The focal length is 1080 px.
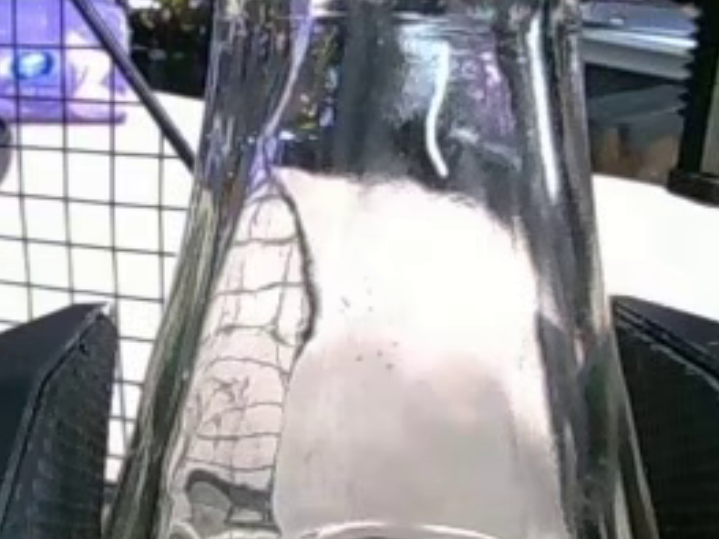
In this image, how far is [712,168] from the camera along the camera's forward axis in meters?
0.170

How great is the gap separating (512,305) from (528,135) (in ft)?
0.044

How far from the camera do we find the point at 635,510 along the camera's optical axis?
8.0 cm

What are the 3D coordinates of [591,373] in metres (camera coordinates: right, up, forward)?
(0.017, -0.007, 0.079)

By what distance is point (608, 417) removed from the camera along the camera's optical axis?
7.9cm

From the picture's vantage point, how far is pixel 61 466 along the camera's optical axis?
0.082 meters

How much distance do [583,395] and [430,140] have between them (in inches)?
0.84

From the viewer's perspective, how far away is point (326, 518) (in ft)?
0.260

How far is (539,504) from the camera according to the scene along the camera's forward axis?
7.6cm

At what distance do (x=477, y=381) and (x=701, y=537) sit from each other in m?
0.021

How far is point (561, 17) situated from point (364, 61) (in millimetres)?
17

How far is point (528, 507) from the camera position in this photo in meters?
0.076

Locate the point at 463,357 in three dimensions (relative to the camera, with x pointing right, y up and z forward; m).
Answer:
(0.007, -0.006, 0.078)

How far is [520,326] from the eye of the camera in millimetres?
78

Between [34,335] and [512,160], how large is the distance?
0.138 ft

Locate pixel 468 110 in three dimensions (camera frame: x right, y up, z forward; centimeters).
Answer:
(0.8, 1.2, 8.1)

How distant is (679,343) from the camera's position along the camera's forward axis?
0.089m
